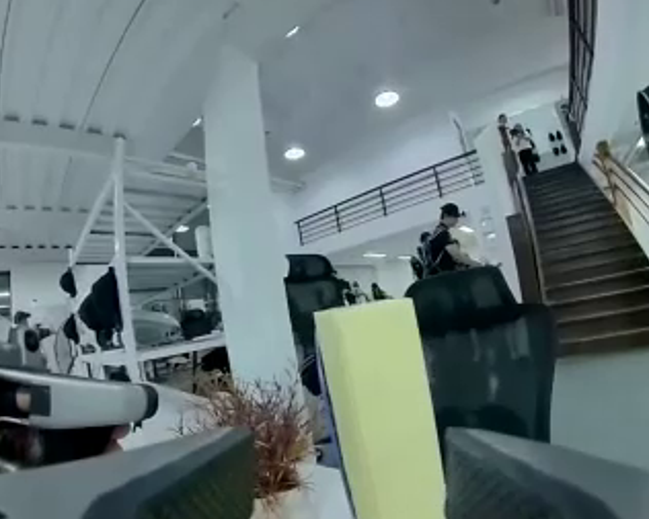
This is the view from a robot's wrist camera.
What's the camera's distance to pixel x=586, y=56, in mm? 2534 millimeters
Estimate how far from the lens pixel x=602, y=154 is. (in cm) 303.9 centimeters
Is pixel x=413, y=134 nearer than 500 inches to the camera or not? yes
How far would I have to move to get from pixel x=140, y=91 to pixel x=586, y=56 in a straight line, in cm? 458.5 centimeters
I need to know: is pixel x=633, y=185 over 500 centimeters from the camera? no
